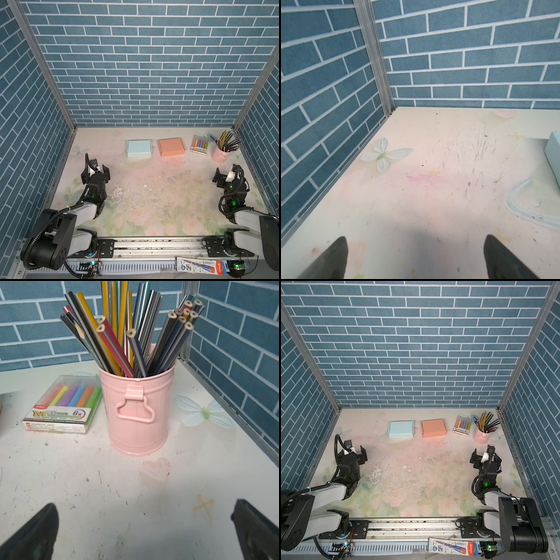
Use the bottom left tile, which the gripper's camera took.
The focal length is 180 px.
- Distance the end effector must still advance to draw even with the pink pencil bucket at (137,412)? (Unit: m)
- 0.119 m.
- Robot, how far are your fingertips from the highlighter pack at (63,406)? (Unit: m)
- 0.258 m.
- The gripper needs to line up with the pink pencil bucket at (137,412); what side-to-side move does that take? (Unit: m)
- 0.004 m to the left.
